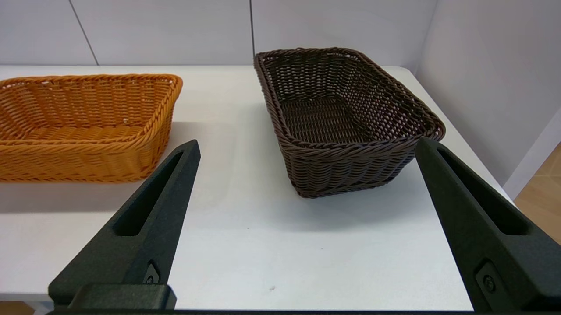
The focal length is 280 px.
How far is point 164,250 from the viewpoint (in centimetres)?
8.6

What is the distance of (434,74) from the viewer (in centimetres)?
59.3

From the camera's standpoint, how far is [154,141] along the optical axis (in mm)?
353

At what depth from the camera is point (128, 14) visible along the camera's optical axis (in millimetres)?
614

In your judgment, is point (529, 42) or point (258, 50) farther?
point (258, 50)

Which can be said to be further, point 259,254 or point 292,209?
point 292,209

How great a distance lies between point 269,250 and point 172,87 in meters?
0.273

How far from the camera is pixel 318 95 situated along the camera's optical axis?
531 mm

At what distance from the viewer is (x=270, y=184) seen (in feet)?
1.198

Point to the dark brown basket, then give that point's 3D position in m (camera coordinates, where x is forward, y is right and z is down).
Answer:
(342, 118), at (0.478, 0.104, -0.069)

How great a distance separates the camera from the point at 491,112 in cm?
43.4

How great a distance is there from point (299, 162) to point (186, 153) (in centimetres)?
19.1

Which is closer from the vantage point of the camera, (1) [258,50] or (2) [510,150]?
(2) [510,150]

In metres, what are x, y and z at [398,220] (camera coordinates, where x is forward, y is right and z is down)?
(0.316, 0.131, 0.069)

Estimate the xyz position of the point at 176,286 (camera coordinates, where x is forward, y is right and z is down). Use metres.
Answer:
(0.261, -0.097, 0.119)

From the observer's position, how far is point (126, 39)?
2.131 feet

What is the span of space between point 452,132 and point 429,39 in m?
0.273

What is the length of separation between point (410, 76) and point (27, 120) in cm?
72.7

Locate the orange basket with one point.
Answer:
[83, 126]
